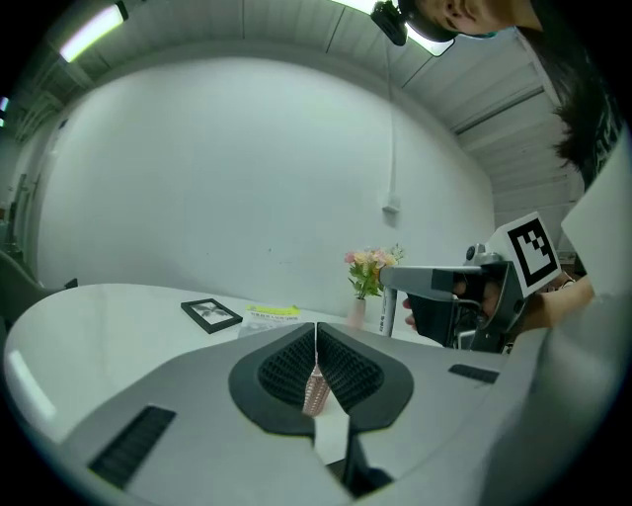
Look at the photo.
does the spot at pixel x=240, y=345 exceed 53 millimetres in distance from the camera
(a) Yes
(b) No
(a) Yes
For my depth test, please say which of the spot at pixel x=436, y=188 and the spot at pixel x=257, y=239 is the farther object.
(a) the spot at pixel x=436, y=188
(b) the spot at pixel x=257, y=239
(a) the spot at pixel x=436, y=188
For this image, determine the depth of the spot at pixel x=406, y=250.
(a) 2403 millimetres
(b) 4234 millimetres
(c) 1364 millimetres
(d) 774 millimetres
(d) 774 millimetres
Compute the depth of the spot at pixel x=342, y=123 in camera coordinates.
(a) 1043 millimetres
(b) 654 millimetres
(b) 654 millimetres
